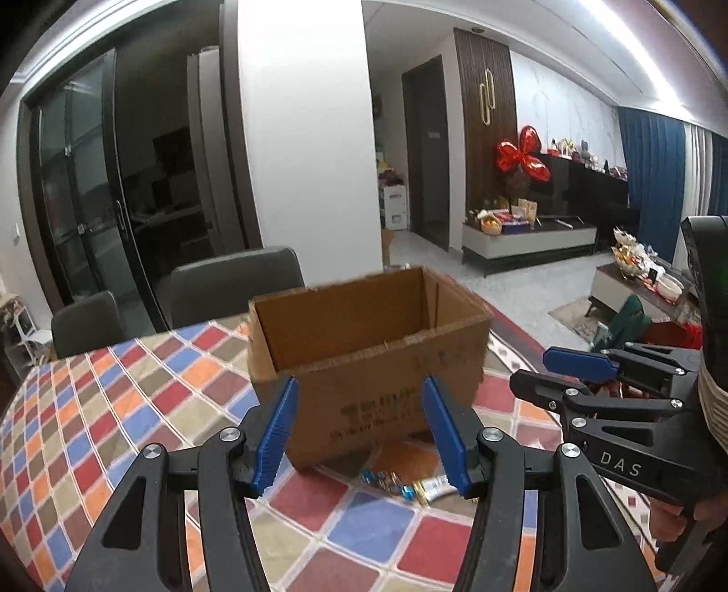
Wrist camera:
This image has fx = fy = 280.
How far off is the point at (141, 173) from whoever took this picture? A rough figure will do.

about 199cm

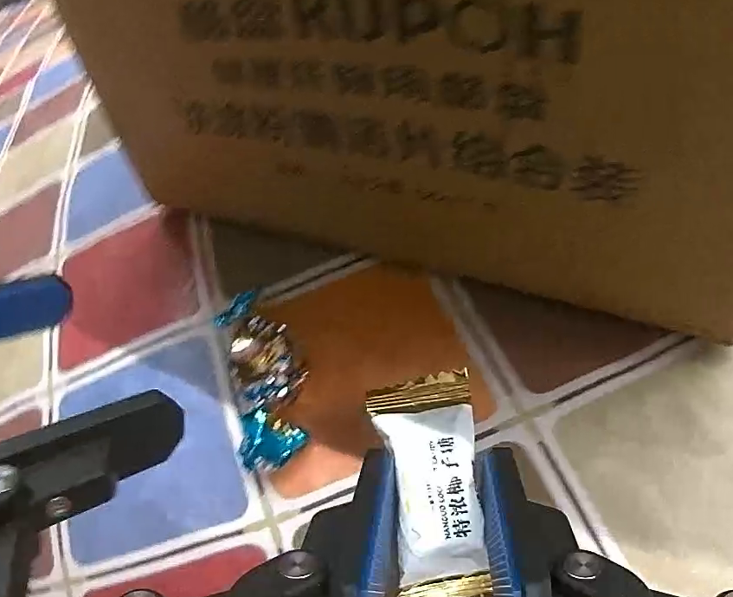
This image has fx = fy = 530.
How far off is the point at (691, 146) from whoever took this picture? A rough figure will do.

about 9cm

